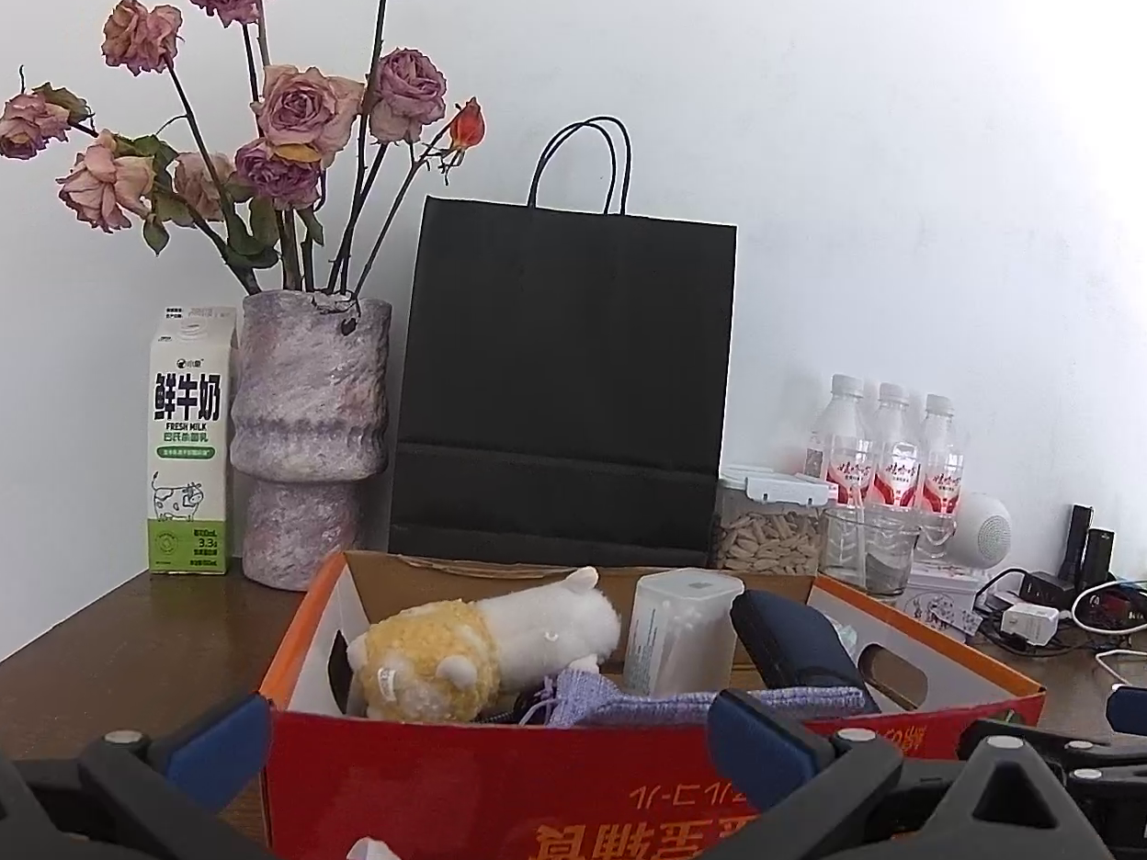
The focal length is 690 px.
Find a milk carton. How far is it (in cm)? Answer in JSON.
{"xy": [187, 472], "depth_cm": 54.5}
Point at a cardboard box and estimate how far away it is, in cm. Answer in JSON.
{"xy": [468, 800], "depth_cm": 20.1}
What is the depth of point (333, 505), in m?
0.55
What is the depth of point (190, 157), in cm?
48.0
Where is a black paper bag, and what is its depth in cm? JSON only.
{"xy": [570, 344], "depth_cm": 51.6}
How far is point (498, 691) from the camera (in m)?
0.31
